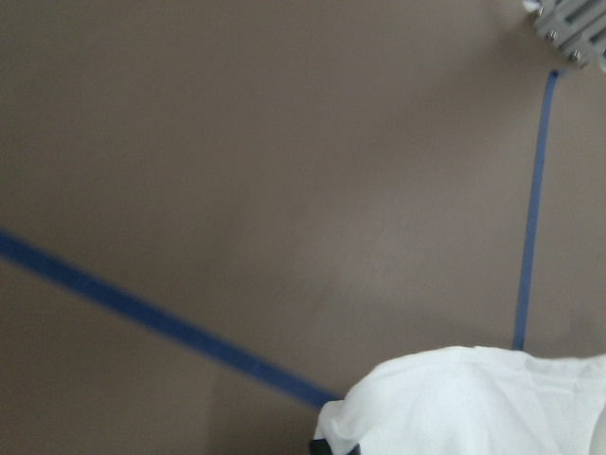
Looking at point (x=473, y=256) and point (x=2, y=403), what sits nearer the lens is point (x=2, y=403).
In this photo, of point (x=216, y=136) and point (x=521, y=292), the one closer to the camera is point (x=216, y=136).
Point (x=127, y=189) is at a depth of 22 centimeters.
